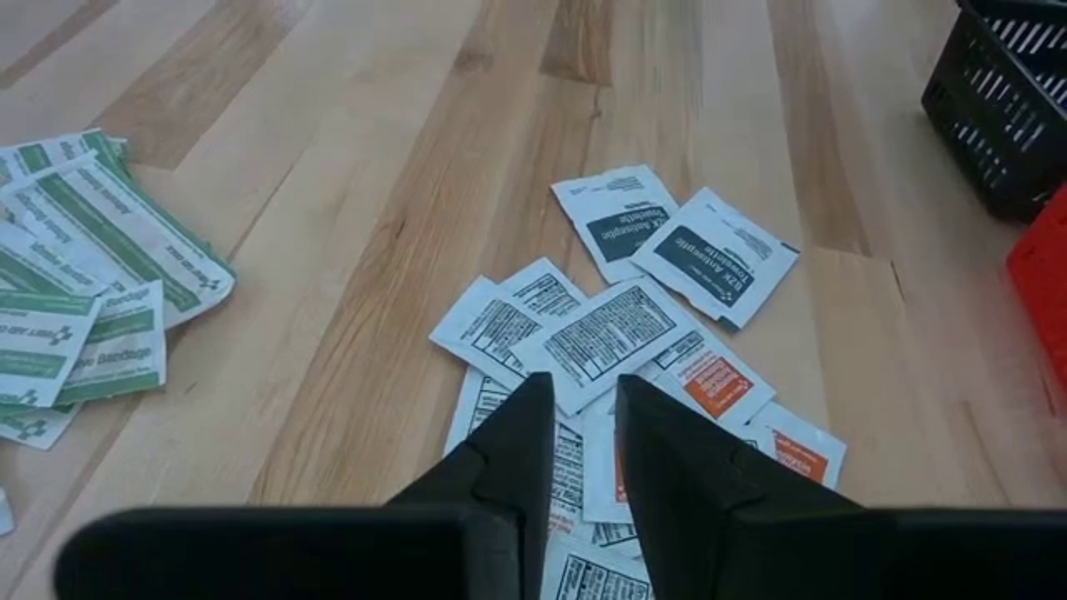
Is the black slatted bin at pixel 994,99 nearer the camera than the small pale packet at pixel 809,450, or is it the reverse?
the small pale packet

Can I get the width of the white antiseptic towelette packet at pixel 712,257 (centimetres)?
4.9 centimetres

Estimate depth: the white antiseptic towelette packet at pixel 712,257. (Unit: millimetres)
218 millimetres

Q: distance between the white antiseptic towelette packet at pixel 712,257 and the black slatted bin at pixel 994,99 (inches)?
6.3 inches

